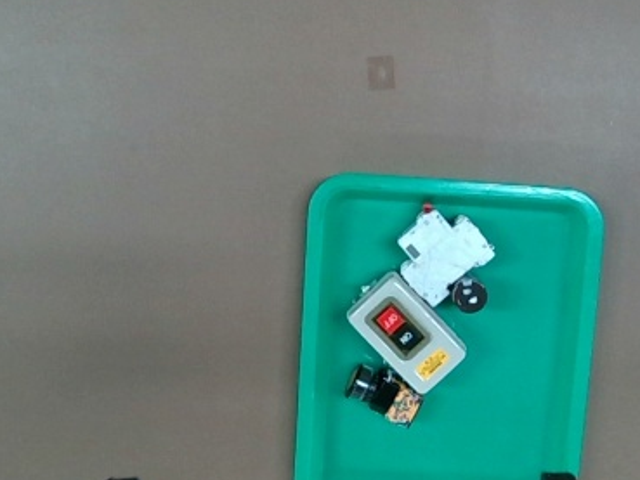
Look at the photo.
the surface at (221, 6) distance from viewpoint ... 0.608 metres
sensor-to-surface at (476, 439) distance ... 0.634 metres
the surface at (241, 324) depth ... 0.643 metres
